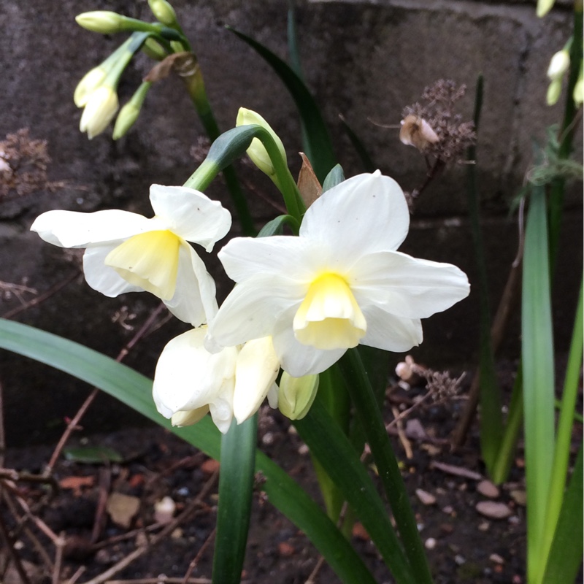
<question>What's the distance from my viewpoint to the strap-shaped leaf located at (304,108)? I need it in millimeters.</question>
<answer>211 millimeters</answer>
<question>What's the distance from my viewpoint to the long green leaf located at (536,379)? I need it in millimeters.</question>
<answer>221 millimeters</answer>
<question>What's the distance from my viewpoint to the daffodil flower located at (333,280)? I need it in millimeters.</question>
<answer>134 millimeters</answer>
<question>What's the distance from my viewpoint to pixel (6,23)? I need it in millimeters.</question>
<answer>243 millimeters</answer>
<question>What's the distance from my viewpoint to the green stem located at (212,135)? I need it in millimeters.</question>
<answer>210 millimeters</answer>
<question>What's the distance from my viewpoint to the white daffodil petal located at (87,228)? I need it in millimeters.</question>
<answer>133 millimeters</answer>
